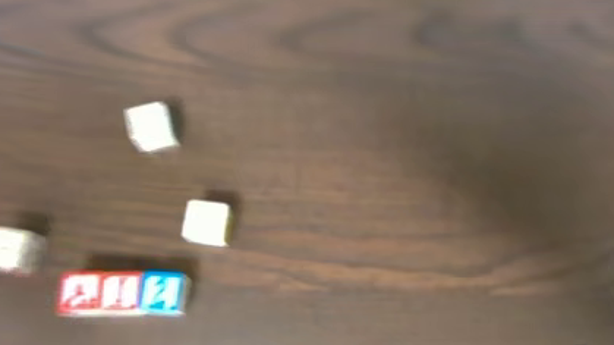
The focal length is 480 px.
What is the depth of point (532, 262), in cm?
41.7
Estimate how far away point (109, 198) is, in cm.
41.8
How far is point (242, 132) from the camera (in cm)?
44.2
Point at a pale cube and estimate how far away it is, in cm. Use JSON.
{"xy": [12, 247], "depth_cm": 37.1}
